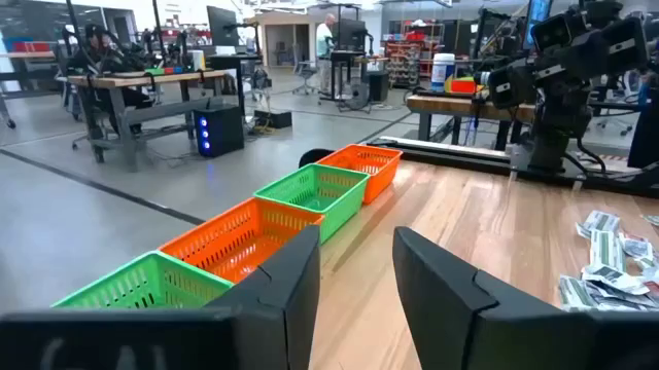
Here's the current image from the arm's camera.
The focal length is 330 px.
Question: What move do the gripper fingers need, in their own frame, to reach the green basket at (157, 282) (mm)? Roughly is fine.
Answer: 181 left, then 141 down, then 175 forward

